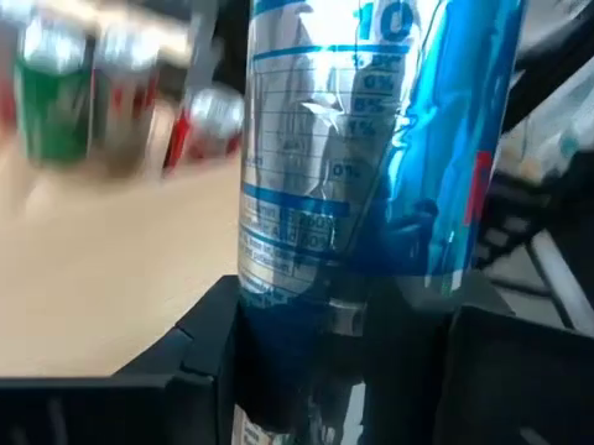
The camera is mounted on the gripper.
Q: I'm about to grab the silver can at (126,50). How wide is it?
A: 58 mm
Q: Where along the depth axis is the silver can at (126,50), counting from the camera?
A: 371 mm
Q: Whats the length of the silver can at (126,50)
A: 127 mm
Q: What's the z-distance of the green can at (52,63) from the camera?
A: 331 mm
